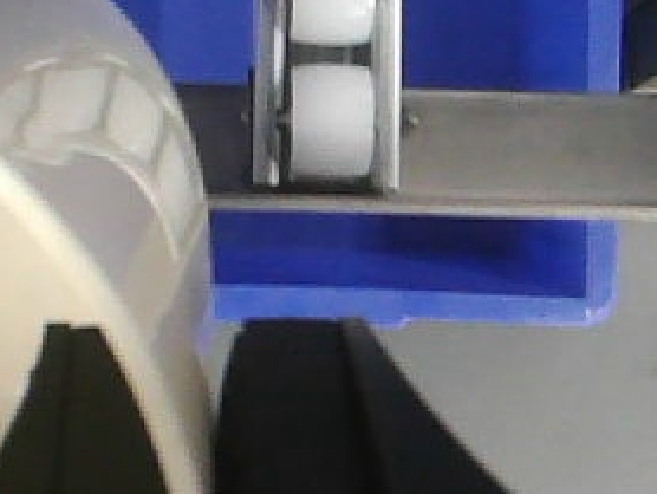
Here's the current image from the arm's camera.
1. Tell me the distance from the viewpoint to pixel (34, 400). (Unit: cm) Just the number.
10
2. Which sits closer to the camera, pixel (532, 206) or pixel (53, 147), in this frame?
pixel (53, 147)
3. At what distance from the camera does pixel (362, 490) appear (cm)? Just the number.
9
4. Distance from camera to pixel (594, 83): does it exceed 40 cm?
yes
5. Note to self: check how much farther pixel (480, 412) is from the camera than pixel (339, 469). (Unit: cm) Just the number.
86
